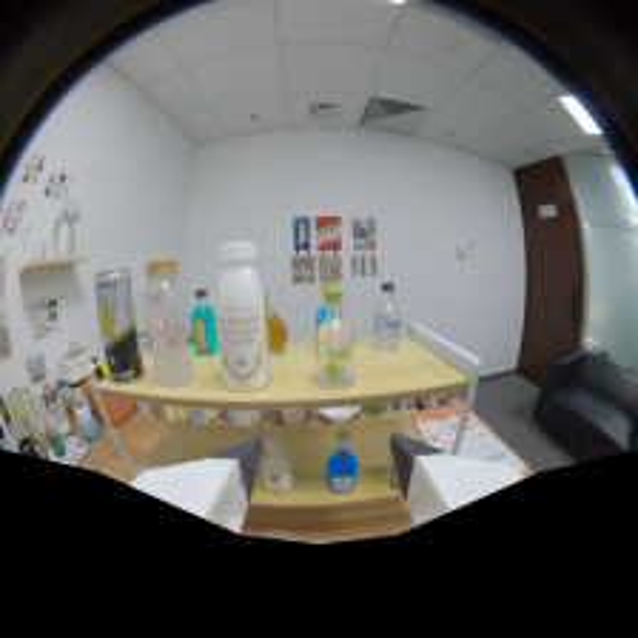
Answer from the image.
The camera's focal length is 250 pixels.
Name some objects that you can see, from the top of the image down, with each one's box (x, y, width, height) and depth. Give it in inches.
white bottle: [216, 242, 55, 148]; 8.9 in
clear plastic bottle: [145, 259, 49, 128]; 9.1 in
black can: [94, 268, 48, 114]; 8.7 in
clear glass bottle: [373, 282, 29, 68]; 13.4 in
clear glass bottle: [316, 291, 40, 99]; 9.3 in
blue bottle: [191, 291, 28, 65]; 13.4 in
clear glass bottle: [265, 291, 23, 65]; 13.8 in
blue bottle: [328, 430, 31, 63]; 10.6 in
clear glass bottle: [262, 433, 31, 63]; 10.5 in

